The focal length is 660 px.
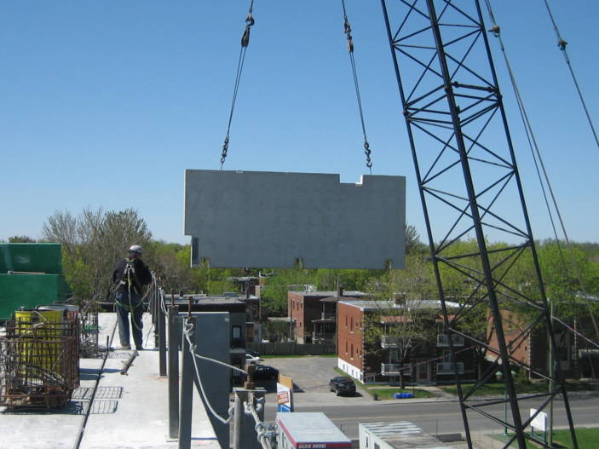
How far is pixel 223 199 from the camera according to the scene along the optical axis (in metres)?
13.0

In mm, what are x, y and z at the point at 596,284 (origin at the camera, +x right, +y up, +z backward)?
(18236, -3687, -42168)

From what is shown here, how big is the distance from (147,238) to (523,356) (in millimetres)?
28952

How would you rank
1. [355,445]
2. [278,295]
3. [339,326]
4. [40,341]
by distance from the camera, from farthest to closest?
[278,295] > [339,326] > [355,445] > [40,341]

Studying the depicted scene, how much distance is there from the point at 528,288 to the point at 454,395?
30.3 feet

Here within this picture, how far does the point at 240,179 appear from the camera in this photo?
13.1 meters

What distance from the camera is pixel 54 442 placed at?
20.2 ft

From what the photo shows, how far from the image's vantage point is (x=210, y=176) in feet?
42.6

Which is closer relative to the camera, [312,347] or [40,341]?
[40,341]

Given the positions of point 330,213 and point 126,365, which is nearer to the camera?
point 126,365

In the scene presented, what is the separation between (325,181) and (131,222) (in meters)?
36.9

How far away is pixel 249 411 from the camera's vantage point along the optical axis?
351 cm

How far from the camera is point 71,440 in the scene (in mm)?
6275

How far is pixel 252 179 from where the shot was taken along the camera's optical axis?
513 inches

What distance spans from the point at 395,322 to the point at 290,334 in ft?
58.8

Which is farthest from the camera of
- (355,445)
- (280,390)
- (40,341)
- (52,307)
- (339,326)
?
(339,326)

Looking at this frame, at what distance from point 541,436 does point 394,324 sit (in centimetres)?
1186

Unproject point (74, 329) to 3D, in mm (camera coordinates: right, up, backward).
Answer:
(-2716, -1267, -7850)

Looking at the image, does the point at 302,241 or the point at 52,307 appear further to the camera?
the point at 302,241

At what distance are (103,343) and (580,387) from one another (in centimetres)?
4163

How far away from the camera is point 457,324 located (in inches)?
1936

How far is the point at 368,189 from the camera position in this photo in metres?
12.7

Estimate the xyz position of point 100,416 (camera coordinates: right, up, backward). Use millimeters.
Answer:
(-2196, -2113, -7171)
